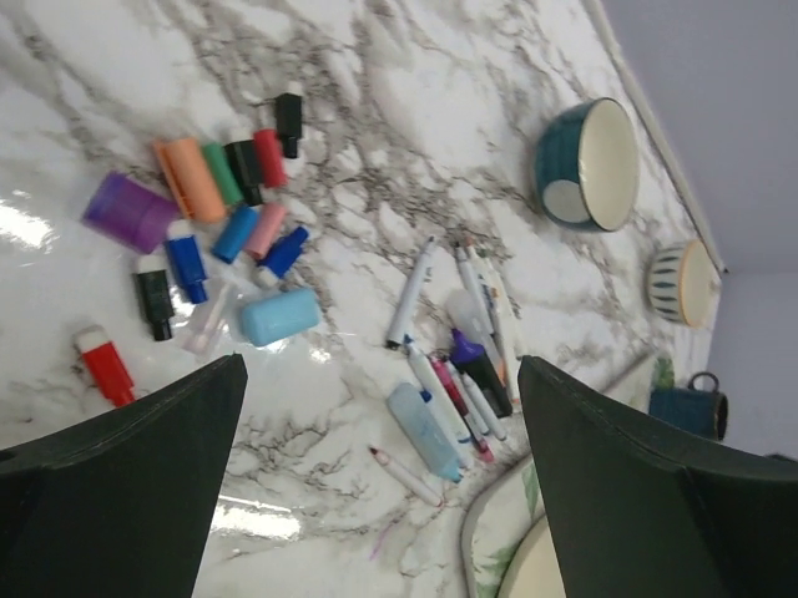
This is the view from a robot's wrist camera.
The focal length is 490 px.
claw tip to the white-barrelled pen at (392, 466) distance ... 9in
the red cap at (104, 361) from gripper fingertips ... 6in
